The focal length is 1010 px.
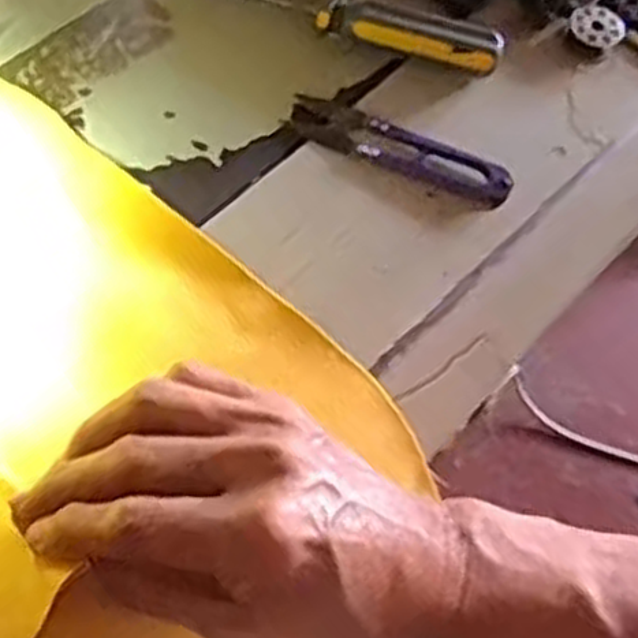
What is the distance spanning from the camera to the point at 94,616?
330 mm

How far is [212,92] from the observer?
0.457 meters

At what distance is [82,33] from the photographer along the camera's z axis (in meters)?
0.459

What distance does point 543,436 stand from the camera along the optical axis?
4.121 ft

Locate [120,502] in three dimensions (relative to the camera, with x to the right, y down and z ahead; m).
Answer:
(-0.062, 0.057, 0.314)

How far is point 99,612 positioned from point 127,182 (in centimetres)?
17.6

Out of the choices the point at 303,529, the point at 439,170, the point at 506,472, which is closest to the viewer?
the point at 303,529

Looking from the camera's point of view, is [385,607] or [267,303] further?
[267,303]

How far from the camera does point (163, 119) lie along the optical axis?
17.50 inches

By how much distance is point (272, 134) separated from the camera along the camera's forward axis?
0.449 m

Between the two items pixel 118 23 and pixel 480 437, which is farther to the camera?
pixel 480 437

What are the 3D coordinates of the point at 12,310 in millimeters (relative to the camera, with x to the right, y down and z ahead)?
(-121, -3, 391)

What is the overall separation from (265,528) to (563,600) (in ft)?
0.357

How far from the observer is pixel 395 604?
32.8 cm

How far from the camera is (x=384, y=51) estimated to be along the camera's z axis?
0.478 m

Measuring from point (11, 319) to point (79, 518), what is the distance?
0.106 m

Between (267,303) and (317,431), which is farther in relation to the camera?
(267,303)

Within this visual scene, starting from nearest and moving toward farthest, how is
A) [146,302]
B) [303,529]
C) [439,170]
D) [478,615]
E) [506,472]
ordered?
1. [303,529]
2. [478,615]
3. [146,302]
4. [439,170]
5. [506,472]

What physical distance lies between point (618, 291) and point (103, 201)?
1070 millimetres

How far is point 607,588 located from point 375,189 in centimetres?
18.7

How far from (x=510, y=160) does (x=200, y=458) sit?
9.02 inches

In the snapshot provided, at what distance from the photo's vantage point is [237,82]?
463 millimetres

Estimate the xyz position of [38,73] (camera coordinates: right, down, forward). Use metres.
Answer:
(-0.126, -0.111, 0.443)
